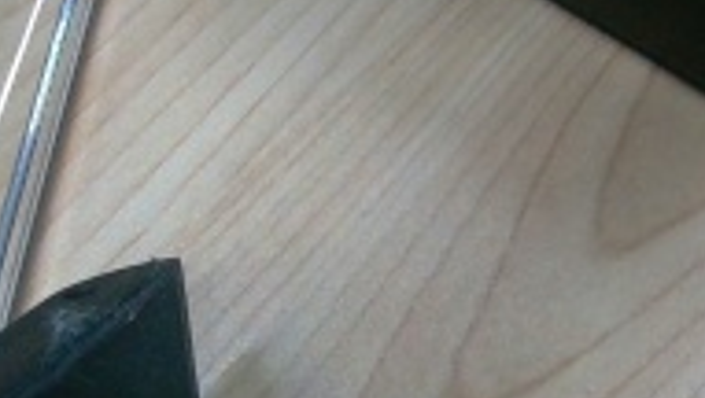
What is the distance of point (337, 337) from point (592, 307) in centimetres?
3.2

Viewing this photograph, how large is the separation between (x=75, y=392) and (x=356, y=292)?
0.042 metres

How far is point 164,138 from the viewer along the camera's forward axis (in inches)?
4.77

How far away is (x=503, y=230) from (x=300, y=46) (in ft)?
0.142

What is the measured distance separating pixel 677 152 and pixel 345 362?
0.174 ft

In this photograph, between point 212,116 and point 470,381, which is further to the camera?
point 212,116

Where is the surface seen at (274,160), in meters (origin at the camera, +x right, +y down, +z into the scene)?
(-0.010, -0.005, 0.116)

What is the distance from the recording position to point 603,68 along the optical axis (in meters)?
0.114

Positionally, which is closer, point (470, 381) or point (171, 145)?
point (470, 381)

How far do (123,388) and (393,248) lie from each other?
0.137ft

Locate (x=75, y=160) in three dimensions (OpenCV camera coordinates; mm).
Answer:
(-37, -5, 122)

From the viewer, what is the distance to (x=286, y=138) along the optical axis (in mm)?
118

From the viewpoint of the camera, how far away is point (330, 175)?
0.371ft

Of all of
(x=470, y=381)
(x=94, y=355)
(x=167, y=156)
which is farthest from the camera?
(x=167, y=156)

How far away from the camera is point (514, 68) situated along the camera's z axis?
0.383 feet

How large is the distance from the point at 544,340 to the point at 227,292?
0.135 ft

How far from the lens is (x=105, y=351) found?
7.2cm

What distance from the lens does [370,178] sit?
11.2 centimetres

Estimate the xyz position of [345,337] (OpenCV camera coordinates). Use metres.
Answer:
(-0.001, 0.017, 0.101)

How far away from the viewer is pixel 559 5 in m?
0.120

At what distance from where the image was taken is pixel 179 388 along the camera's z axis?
8.2 centimetres

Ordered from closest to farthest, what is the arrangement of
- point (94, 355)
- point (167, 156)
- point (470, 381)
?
point (94, 355) < point (470, 381) < point (167, 156)
